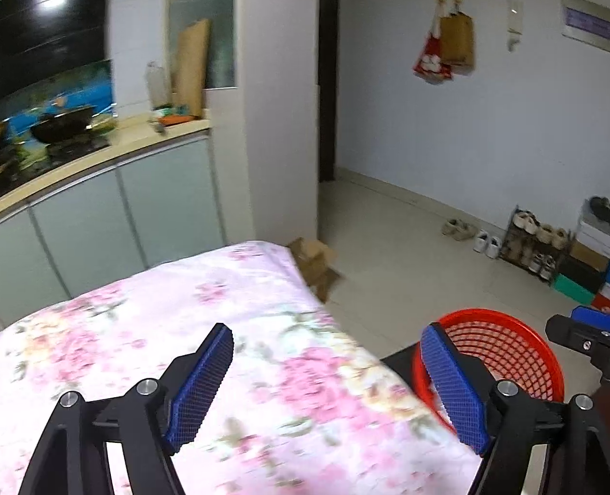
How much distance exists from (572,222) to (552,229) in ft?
0.600

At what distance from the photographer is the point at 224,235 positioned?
4.353 feet

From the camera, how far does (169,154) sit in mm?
990

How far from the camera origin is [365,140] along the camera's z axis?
2213 mm

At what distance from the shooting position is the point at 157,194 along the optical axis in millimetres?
1026

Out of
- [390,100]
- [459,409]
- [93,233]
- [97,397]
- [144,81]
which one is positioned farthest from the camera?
[390,100]

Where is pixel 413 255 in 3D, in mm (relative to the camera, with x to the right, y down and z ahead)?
(606, 42, 1582)

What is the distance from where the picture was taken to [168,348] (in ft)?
0.970

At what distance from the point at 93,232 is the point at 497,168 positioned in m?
2.112

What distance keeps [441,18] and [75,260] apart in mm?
2229

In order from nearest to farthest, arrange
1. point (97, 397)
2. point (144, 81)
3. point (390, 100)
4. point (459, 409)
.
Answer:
point (459, 409)
point (97, 397)
point (144, 81)
point (390, 100)

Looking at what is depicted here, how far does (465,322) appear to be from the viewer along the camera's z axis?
35.2 centimetres

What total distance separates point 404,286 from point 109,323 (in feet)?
4.247

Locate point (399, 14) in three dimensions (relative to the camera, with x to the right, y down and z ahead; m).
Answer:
(0.605, -1.601, 1.489)

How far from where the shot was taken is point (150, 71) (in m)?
1.154

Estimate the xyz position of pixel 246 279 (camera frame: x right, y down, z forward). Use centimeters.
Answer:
(-8.0, 4.3, 39.9)

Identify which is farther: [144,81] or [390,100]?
[390,100]

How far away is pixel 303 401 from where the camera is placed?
0.247 meters

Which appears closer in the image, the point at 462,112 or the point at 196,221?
the point at 196,221

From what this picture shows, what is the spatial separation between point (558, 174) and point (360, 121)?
1.502 m

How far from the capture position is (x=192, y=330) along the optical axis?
1.048 ft

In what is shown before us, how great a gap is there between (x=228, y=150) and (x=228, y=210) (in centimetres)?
27.5

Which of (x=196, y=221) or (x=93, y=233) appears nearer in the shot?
(x=93, y=233)
